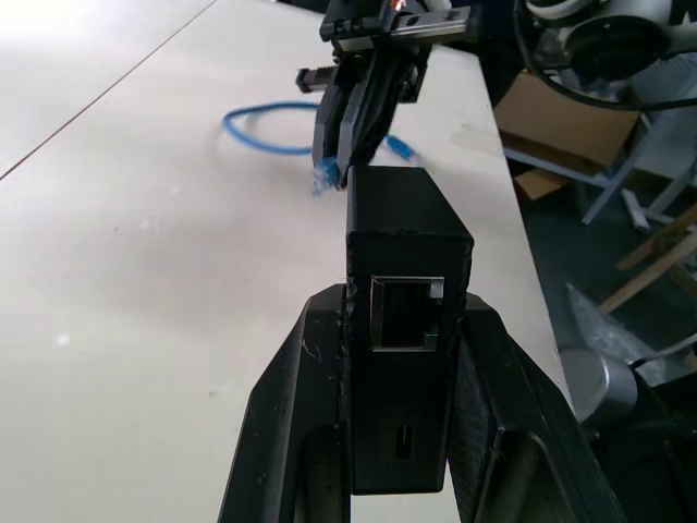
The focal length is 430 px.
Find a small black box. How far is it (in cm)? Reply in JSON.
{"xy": [410, 244], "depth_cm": 6.9}
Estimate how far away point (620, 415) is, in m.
0.38
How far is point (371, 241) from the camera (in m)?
0.07
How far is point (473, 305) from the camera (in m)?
0.08
